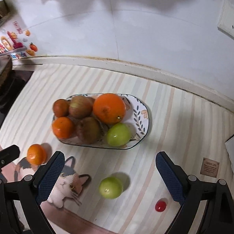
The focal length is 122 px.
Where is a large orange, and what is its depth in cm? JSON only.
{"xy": [109, 108], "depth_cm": 27.5}
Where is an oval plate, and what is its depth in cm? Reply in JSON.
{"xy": [143, 115], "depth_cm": 31.7}
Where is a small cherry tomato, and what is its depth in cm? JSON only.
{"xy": [160, 205], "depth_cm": 21.8}
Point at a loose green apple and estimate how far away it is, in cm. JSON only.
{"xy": [111, 188], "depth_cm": 22.3}
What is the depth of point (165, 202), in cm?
22.1
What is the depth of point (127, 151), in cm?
30.4
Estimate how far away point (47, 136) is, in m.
0.354
